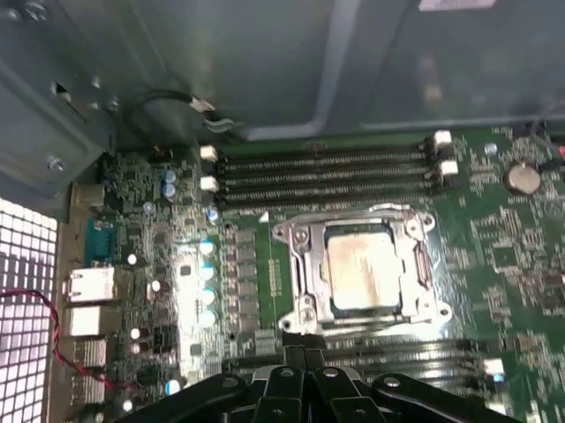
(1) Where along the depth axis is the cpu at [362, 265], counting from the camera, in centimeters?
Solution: approx. 21.0 centimeters
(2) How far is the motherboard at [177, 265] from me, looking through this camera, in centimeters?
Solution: approx. 21.7 centimeters
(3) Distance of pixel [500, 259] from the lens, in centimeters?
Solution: approx. 21.9 centimeters
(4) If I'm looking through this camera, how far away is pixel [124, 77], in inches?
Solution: approx. 6.6 inches
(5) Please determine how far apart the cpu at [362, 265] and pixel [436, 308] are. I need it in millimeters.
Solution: approx. 51 millimeters
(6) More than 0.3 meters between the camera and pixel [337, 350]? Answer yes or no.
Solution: no
